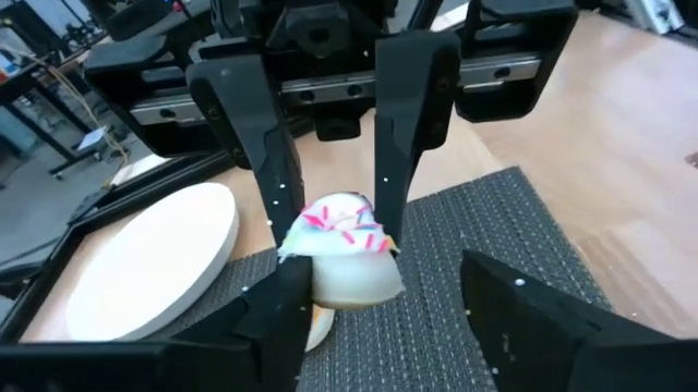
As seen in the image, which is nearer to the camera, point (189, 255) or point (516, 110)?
point (516, 110)

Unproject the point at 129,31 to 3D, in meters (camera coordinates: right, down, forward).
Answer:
(-0.529, -0.402, 0.831)

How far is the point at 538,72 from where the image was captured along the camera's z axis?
0.144 meters

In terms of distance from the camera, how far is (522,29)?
135mm

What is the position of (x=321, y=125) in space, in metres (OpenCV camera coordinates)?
(-0.015, -0.035, 0.168)

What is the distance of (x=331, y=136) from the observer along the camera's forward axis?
0.571 ft

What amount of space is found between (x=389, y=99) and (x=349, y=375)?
17.0cm

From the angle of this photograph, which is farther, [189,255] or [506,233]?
[189,255]

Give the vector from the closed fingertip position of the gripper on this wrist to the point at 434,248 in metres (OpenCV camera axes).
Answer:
(0.050, 0.016, 0.145)

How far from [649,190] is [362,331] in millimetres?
204

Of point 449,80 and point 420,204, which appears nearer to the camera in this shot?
point 449,80

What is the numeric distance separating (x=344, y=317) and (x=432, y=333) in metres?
0.063

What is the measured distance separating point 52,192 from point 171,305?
4.330m

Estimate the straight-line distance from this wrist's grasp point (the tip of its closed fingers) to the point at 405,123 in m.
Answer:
0.047

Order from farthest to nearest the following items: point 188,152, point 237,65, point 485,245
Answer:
point 485,245 → point 188,152 → point 237,65

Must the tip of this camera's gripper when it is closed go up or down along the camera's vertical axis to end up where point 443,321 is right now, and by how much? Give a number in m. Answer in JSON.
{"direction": "down", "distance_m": 0.056}

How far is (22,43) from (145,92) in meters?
4.875

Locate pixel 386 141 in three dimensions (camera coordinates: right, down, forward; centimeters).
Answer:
(1.2, -2.0, 11.8)

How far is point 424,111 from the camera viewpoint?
5.35 inches

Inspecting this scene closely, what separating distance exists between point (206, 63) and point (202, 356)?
0.111 m

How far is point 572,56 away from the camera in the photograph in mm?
351

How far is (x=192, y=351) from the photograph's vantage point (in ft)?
0.134

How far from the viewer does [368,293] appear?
0.093 metres

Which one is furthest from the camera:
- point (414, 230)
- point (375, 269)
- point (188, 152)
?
point (414, 230)

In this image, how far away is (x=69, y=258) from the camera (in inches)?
18.72

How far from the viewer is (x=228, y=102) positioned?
124 millimetres

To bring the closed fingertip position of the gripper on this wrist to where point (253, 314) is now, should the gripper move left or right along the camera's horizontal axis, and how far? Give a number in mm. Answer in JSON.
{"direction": "left", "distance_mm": 29}
